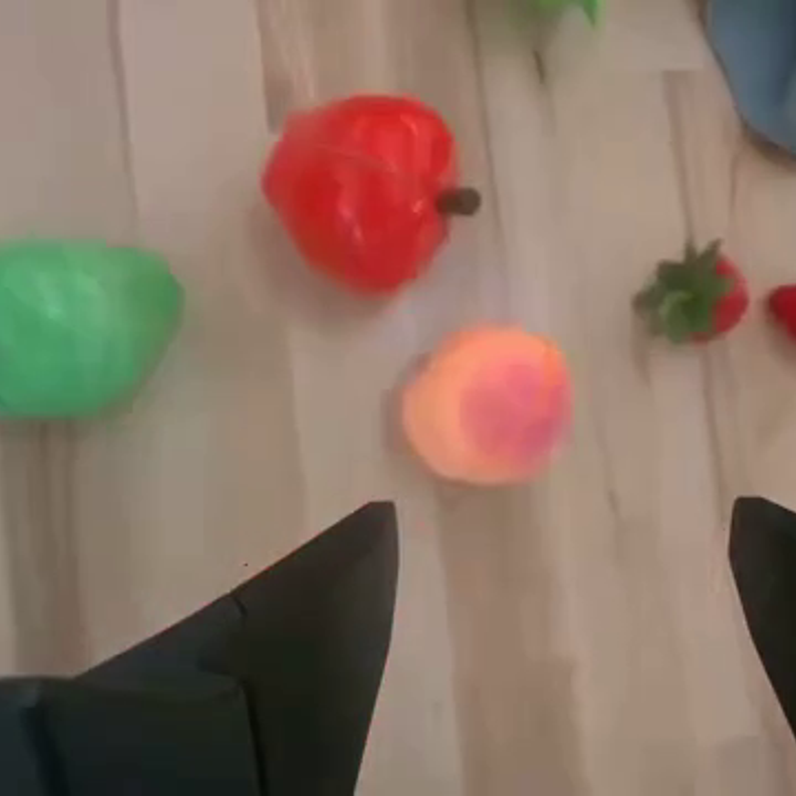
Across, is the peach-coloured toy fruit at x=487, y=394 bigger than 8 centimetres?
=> nope
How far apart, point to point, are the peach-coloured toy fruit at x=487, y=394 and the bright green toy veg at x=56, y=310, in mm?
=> 119 millimetres
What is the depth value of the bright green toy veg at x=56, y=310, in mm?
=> 187 millimetres
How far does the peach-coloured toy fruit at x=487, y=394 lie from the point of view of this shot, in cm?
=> 21.8 centimetres
